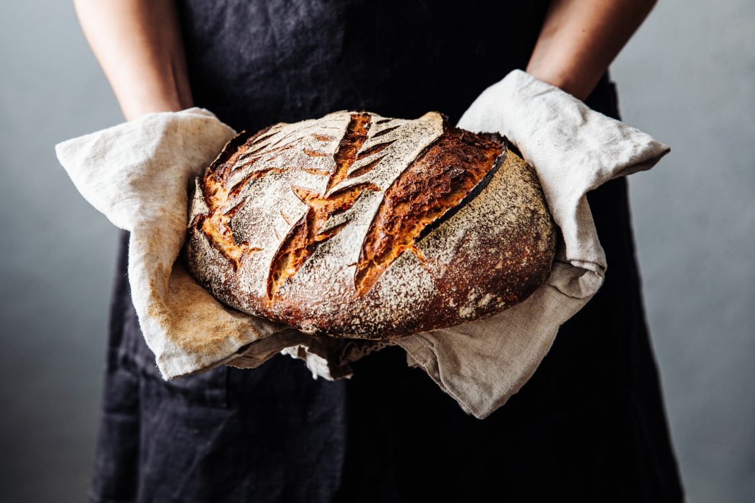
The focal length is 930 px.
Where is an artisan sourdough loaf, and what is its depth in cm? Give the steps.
Location: (370, 226)
Endpoints: (189, 222), (554, 228)
Apparent size = √((554 − 189)² + (228 − 222)²) = 365 px
True size ≈ 28.5 cm
Depth = focal length × true size ÷ apparent size = 930 × 28.5 ÷ 365 = 72.6 cm
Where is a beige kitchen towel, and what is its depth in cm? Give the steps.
Location: (450, 356)
Endpoints: (133, 247), (595, 238)
Apparent size = √((595 − 133)² + (247 − 238)²) = 462 px
True size ≈ 38.4 cm
Depth = focal length × true size ÷ apparent size = 930 × 38.4 ÷ 462 = 77.3 cm
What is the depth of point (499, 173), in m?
0.752
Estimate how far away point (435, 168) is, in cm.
73.6
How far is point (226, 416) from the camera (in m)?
1.017
